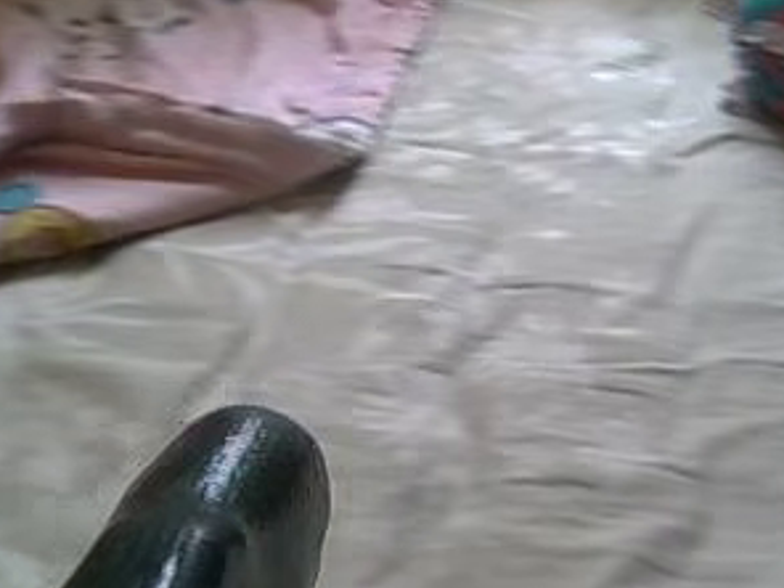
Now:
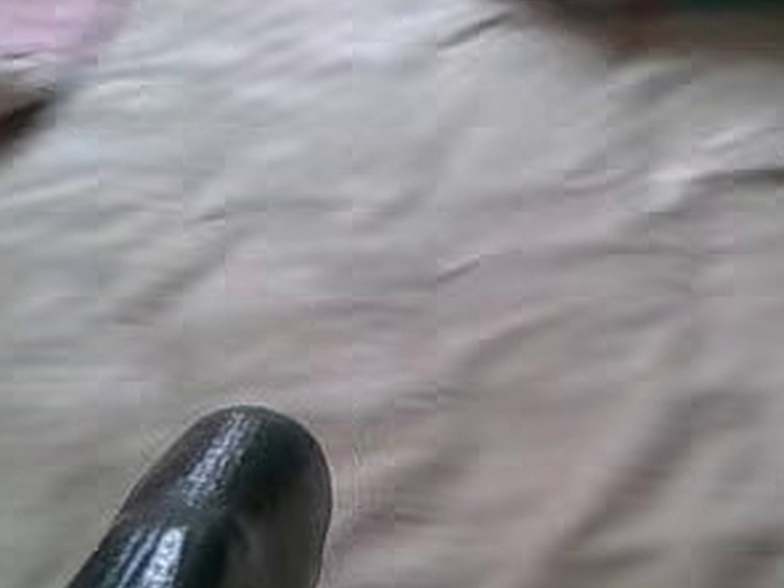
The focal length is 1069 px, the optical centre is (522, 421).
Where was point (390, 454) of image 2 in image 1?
[646, 516]
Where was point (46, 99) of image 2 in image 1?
[360, 160]
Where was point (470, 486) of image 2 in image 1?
[708, 552]
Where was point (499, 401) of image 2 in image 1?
[731, 486]
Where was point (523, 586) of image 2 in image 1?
out of view
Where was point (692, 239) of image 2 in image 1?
out of view
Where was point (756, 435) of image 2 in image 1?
out of view
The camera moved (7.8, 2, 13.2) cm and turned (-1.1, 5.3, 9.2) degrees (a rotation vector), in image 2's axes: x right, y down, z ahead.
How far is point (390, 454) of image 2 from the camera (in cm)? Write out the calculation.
Match in image 1: (646, 516)
Lens distortion: small
Corrected for the turn = (646, 516) rotated by (1.1, -5.3, -9.2) degrees = (559, 482)
Disparity in x = 559 - 390 = 169 px
Pixels from centre = 559 - 522 = 37 px
Depth = (focal length × move right - pixels from centre × move ahead) / disparity = (1069 × 7.8 - 37 × 13.2) / 169 = (8338.2 - 488.4) / 169 = 7849.8 / 169 = 46.4 cm
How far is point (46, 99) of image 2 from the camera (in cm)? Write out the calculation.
Match in image 1: (360, 160)
Lens distortion: small
Corrected for the turn = (360, 160) rotated by (1.1, -5.3, -9.2) degrees = (214, 171)
Disparity in x = 214 - 46 = 168 px
Pixels from centre = 214 - 522 = -308 px
Depth = (focal length × move right - pixels from centre × move ahead) / disparity = (1069 × 7.8 - (-308) × 13.2) / 168 = (8338.2 - (-4065.6)) / 168 = 12403.8 / 168 = 73.8 cm
